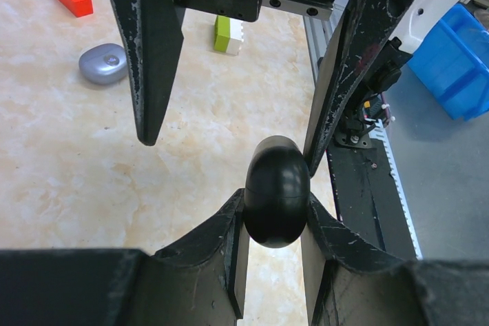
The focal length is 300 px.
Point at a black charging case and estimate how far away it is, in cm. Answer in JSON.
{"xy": [275, 191], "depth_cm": 10.0}
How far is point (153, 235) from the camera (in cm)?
31.5
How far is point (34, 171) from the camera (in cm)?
30.2
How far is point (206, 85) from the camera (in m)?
0.443
